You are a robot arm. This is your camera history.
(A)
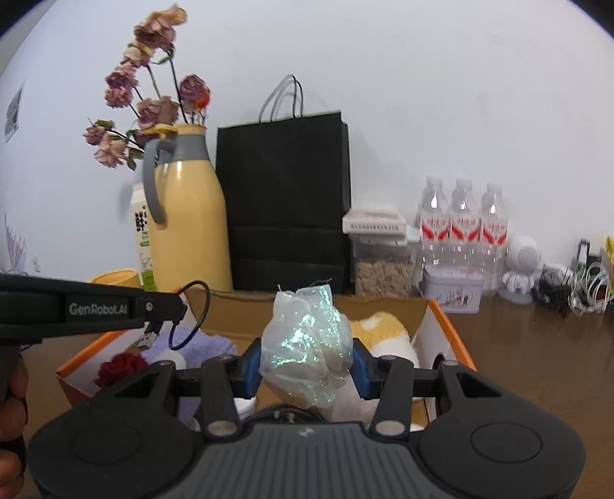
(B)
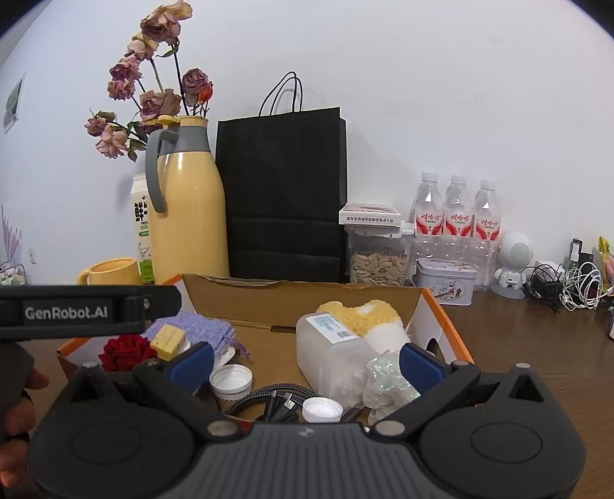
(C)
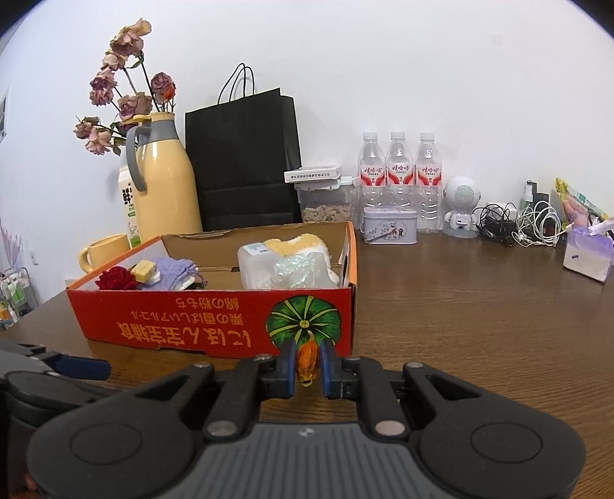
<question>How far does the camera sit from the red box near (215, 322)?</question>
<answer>about 0.226 meters</answer>
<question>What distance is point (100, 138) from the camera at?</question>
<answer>about 0.479 meters</answer>
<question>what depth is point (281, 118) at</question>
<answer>about 0.494 meters</answer>
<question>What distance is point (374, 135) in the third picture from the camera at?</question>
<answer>about 0.549 meters</answer>
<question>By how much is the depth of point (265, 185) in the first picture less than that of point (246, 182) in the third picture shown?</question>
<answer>0.082 meters</answer>
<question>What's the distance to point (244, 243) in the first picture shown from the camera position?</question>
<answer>about 0.525 meters</answer>
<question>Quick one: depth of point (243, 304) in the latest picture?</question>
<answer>about 0.214 meters</answer>
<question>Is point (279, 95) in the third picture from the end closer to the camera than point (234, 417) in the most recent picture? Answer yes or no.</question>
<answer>no</answer>
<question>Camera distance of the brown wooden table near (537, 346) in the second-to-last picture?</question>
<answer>about 0.302 meters</answer>
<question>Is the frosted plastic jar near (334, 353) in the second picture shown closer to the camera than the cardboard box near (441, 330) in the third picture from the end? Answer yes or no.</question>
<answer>yes</answer>
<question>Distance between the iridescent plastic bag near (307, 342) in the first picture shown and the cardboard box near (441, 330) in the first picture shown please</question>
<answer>about 0.192 meters</answer>
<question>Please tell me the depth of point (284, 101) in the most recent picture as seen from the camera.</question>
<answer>about 0.502 meters</answer>
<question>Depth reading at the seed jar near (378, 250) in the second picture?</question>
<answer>about 0.464 meters</answer>
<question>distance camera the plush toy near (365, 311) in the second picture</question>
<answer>about 0.299 meters</answer>
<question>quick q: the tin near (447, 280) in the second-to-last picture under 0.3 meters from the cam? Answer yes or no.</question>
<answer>no</answer>
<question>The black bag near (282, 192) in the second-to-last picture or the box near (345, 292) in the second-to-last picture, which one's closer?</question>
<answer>the box</answer>
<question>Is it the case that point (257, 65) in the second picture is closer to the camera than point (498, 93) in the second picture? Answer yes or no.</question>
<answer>no</answer>
